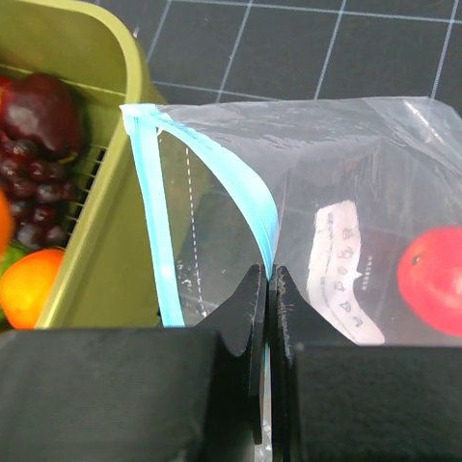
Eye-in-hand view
In this image, is the red fruit located at (x=39, y=108) narrower than 10 centimeters? Answer yes or no.
Yes.
What's the z-distance of the red fruit located at (x=39, y=108) from the camera? Roughly is fine.
That's 34 centimeters.
